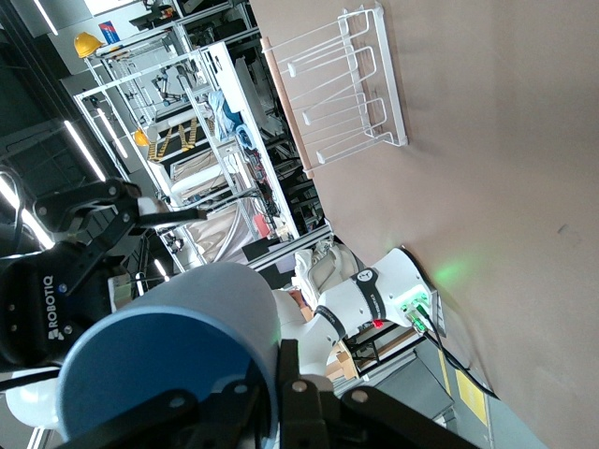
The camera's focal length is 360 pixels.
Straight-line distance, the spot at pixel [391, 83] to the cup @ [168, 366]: 24 inches.
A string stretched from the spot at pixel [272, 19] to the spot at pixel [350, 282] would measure 34 inches.
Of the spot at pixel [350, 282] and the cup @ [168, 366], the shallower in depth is the cup @ [168, 366].
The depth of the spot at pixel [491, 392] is 33 inches.
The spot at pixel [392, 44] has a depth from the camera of 24 inches.
